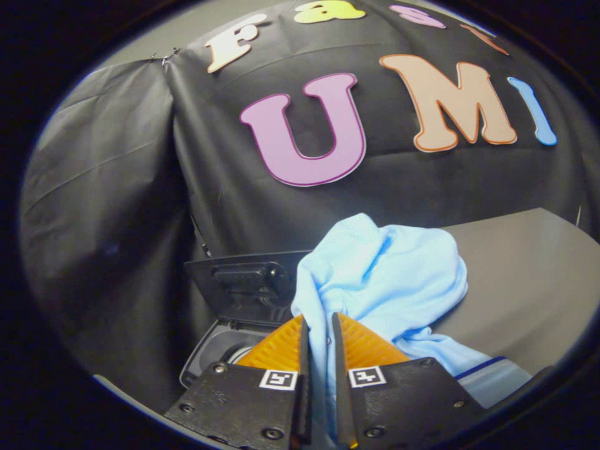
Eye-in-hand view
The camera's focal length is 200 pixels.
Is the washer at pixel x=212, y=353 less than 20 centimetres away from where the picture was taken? no
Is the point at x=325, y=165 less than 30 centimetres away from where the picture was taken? no
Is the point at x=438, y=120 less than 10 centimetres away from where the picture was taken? no
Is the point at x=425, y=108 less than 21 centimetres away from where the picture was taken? no
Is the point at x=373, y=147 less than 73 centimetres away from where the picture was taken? yes
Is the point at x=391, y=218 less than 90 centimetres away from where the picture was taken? yes
